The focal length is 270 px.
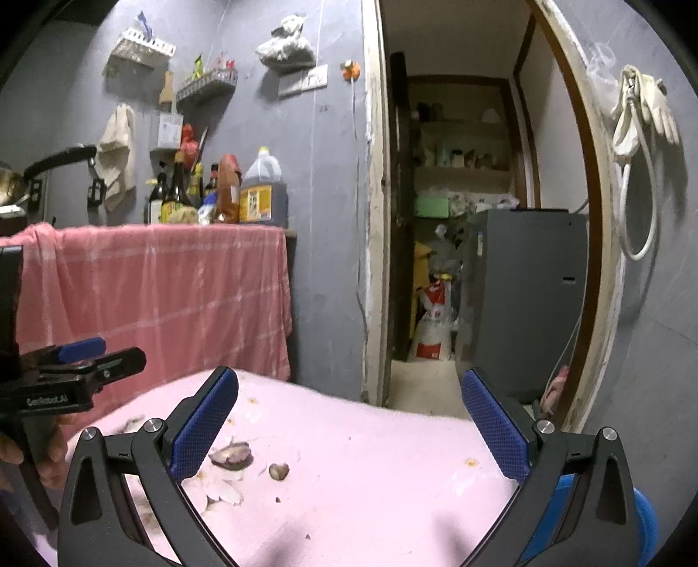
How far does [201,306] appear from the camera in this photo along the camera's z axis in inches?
17.14

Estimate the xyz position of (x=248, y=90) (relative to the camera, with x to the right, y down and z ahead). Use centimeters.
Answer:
(-35.6, -72.7, 72.6)

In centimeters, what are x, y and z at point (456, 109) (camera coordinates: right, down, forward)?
(85.2, -140.2, 159.2)

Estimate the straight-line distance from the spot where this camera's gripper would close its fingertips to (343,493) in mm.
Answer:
149

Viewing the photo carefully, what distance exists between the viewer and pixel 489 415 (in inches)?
3.10

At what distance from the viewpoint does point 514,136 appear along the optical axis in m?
1.417

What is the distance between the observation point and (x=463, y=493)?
166 millimetres

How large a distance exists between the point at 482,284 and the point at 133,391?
112.7 centimetres

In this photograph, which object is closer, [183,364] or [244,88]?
[183,364]

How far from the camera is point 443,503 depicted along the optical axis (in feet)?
0.526

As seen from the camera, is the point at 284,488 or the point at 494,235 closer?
the point at 284,488

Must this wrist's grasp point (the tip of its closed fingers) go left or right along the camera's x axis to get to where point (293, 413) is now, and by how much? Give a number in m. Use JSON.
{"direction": "left", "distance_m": 0.067}

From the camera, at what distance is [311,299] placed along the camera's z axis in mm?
770

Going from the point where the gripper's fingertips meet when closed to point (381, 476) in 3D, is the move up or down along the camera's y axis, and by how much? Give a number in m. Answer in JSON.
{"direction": "down", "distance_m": 0.134}

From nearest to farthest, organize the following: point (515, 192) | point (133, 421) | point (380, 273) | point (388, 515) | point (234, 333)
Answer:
point (388, 515) → point (133, 421) → point (234, 333) → point (380, 273) → point (515, 192)

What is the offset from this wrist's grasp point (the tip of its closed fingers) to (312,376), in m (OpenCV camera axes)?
(-0.108, 0.232, 0.683)

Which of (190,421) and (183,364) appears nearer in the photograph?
(190,421)

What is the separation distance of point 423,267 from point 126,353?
1581 millimetres

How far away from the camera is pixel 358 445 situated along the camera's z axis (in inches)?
9.91

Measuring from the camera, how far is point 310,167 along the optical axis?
27.74 inches

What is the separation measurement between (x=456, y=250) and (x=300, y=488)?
1.588 meters

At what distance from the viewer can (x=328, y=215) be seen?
0.715 m

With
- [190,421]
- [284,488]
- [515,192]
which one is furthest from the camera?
[515,192]

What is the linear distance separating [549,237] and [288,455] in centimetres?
111.5

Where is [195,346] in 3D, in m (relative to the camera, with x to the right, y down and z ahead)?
(-0.274, 0.102, 0.426)

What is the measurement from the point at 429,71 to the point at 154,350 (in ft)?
7.790

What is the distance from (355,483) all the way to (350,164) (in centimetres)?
70.4
